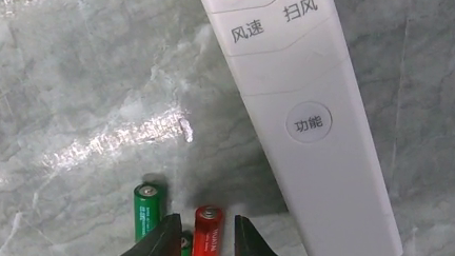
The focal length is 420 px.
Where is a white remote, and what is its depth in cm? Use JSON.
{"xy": [297, 114], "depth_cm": 10.9}
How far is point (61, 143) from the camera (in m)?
0.151
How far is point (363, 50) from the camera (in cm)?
12.2
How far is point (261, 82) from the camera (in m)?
0.106
